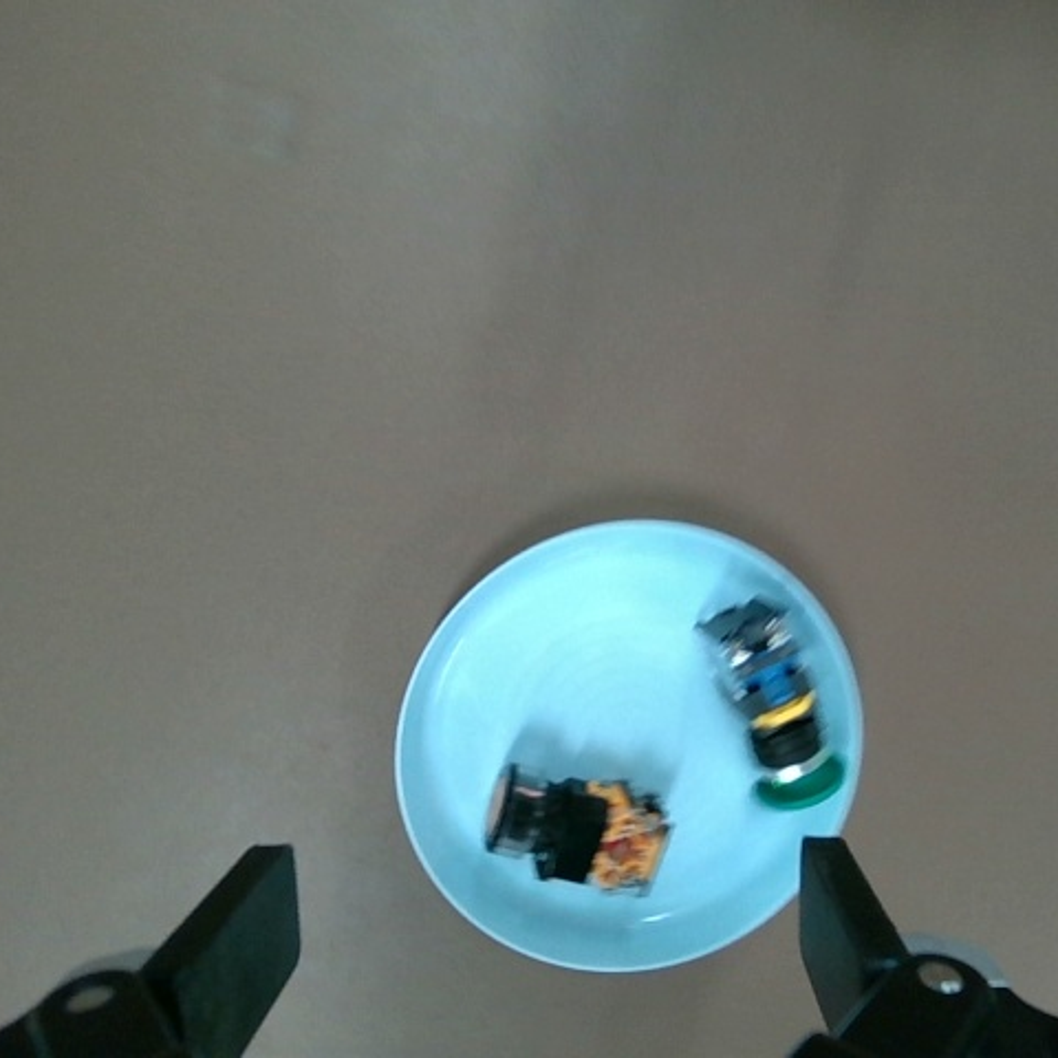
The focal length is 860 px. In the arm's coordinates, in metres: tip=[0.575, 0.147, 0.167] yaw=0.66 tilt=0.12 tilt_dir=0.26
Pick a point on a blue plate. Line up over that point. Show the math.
Blue plate: pixel (567, 671)
Where the gripper would land: (529, 635)
Error right in the picture ~ 0.015 m
Error up in the picture ~ -0.015 m
Picture right, in the arm's axes = (cos(yaw), sin(yaw)) = (cos(0.66), sin(0.66)) = (0.790, 0.613)
Picture up, in the arm's axes = (-sin(yaw), cos(yaw)) = (-0.613, 0.790)
Move = error right * picture right + error up * picture up = 0.015 * (0.790, 0.613) + (-0.015) * (-0.613, 0.790) = (0.021, -0.003) m
Goal = tip + move = (0.575, 0.147) + (0.021, -0.003) = (0.596, 0.144) m
Length of the move = sqrt(0.021**2 + (-0.003)**2) = 0.021 m
Lined up before moving (within 0.02 m)? 0.021 >= 0.02, so no
